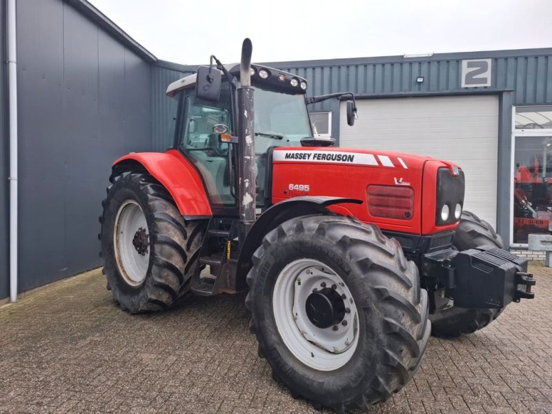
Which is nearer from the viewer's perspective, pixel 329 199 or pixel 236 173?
pixel 329 199

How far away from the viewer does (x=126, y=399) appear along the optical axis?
2.60m

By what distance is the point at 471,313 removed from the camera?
3.47 meters

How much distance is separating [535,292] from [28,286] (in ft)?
22.0

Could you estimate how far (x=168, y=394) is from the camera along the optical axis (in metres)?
2.67

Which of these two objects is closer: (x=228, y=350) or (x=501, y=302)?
(x=501, y=302)

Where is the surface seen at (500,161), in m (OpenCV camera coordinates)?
(4.42, -0.90, 7.96)

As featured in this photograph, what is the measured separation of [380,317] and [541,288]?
482cm

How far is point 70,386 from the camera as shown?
2.76m

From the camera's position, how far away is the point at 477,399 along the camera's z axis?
2.65m

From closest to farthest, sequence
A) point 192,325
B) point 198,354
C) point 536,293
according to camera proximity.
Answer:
point 198,354 → point 192,325 → point 536,293

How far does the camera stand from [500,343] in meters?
3.66

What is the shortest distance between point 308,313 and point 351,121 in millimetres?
2543

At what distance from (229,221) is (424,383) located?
2.19m

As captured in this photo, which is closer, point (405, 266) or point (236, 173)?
point (405, 266)

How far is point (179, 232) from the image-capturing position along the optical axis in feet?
13.0

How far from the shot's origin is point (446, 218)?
10.0ft

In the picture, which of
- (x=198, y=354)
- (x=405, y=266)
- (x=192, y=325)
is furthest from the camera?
(x=192, y=325)

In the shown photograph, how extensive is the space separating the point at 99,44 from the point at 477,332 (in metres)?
6.62

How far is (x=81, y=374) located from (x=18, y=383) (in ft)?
1.28

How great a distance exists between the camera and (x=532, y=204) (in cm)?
796

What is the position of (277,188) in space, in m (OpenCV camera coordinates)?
(0.01, -0.17, 3.71)

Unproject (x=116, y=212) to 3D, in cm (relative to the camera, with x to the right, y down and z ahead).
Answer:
(-183, 7, 464)
